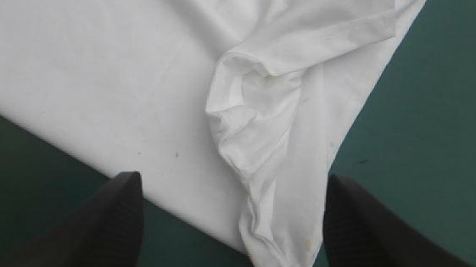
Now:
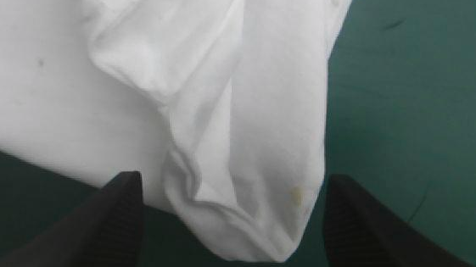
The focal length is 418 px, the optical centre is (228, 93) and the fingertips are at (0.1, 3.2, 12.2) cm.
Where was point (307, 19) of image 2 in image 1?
[318, 149]
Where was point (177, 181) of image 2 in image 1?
[247, 221]
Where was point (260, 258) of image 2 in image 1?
out of view
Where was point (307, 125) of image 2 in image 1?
[316, 204]
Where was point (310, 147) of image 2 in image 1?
[317, 218]
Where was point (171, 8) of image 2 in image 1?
[253, 134]
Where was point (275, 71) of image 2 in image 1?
[300, 174]
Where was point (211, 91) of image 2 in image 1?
[270, 175]
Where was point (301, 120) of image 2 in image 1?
[313, 201]
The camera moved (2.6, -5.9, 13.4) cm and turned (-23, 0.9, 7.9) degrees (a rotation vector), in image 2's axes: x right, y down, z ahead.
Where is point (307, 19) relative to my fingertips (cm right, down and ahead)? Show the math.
In image 1: (318, 149)
Lens distortion: small
Without the rotation = (318, 149) rotated by (23, -0.9, -7.9) degrees = (309, -34)
Shift in y = -34 - 19 = -53 px
Pixels from centre = -34 - 93 = -127 px
Depth = (focal length · move down - pixels from centre · move ahead) / shift = (418 · (-5.9) - (-127) · 13.4) / (-53) = (-2466.2 - (-1701.8)) / (-53) = -764.4 / (-53) = 14.4 cm
Right of the camera = (x - centre x) · depth / focal length = (307 - 228) · 14.4 / 418 = 2.7 cm
Down from the camera = (y - centre y) · depth / focal length = (19 - 93) · 14.4 / 418 = -2.5 cm
From the fingertips = (right, down, depth) - fingertips = (2.7, -2.5, 14.4) - (0.1, 3.2, 12.2) = (2.6, -5.7, 2.2) cm
Between the fingers? no
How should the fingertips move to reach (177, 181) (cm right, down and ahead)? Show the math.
In image 1: (247, 221)
Lens distortion: small
Without the rotation = (247, 221) rotated by (23, -0.9, -7.9) degrees = (245, 47)
Shift in y = 47 - 181 = -134 px
Pixels from centre = 47 - 93 = -46 px
Depth = (focal length · move down - pixels from centre · move ahead) / shift = (418 · (-5.9) - (-46) · 13.4) / (-134) = (-2466.2 - (-616.4)) / (-134) = -1849.8 / (-134) = 13.8 cm
Right of the camera = (x - centre x) · depth / focal length = (177 - 228) · 13.8 / 418 = -1.7 cm
Down from the camera = (y - centre y) · depth / focal length = (181 - 93) · 13.8 / 418 = 2.9 cm
From the fingertips = (right, down, depth) - fingertips = (-1.7, 2.9, 13.8) - (0.1, 3.2, 12.2) = (-1.8, -0.3, 1.6) cm
Between the fingers? no
